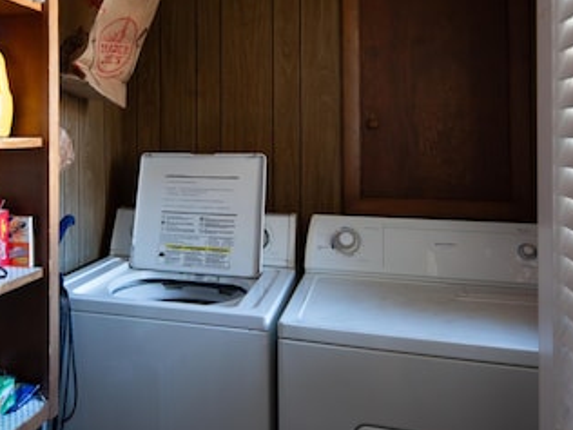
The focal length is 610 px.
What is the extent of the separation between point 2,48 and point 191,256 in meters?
0.98

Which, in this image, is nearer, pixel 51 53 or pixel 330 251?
pixel 51 53

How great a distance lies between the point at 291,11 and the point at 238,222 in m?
0.84

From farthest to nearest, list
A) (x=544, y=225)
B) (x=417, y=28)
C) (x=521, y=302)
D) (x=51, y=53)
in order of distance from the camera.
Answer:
(x=417, y=28) → (x=521, y=302) → (x=51, y=53) → (x=544, y=225)

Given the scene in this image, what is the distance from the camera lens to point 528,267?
2.04 meters

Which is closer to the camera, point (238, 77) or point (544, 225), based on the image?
point (544, 225)

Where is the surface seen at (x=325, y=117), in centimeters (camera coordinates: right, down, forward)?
(14, -37, 236)

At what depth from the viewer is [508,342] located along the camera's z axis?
1.53m

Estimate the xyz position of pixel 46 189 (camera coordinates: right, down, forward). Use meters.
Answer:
(-0.57, -0.06, 1.38)

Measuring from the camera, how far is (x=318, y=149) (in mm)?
2366

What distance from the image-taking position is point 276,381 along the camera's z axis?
164cm

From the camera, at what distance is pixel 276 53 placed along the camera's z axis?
2.38 m

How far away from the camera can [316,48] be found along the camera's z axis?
7.70 feet

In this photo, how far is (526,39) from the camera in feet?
7.19

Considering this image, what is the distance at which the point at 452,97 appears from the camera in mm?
2265

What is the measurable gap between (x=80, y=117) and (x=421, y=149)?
4.06 ft

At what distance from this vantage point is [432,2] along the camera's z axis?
2.26 metres

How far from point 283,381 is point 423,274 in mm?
712

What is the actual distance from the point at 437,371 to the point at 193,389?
624 mm

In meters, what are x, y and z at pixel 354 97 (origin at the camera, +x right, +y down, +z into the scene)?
(0.24, -0.43, 2.32)

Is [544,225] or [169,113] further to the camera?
[169,113]

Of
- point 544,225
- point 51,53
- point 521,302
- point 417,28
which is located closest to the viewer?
point 544,225

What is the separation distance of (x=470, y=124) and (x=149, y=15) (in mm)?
1186
